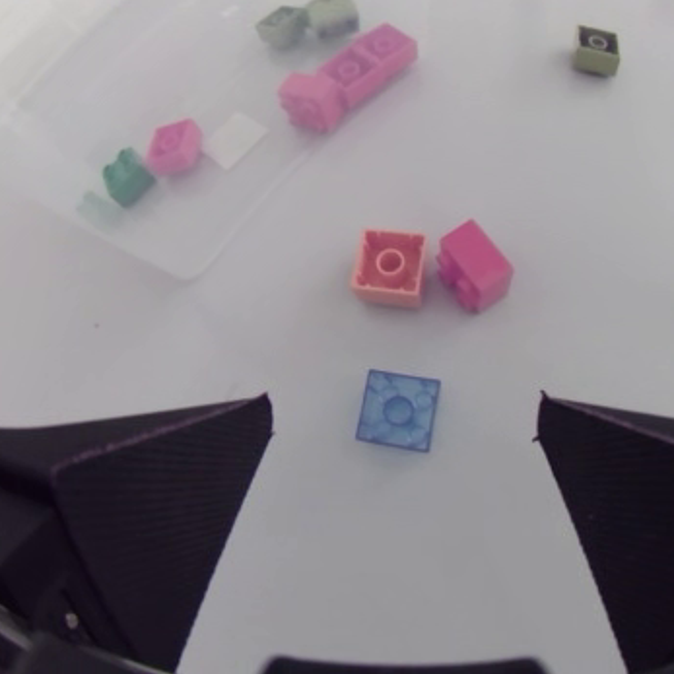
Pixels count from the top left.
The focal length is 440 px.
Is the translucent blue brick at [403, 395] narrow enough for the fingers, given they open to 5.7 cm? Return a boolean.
true
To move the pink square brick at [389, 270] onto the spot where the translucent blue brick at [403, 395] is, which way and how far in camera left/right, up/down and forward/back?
right: 0.7 cm; down: 5.5 cm; back: 2.6 cm
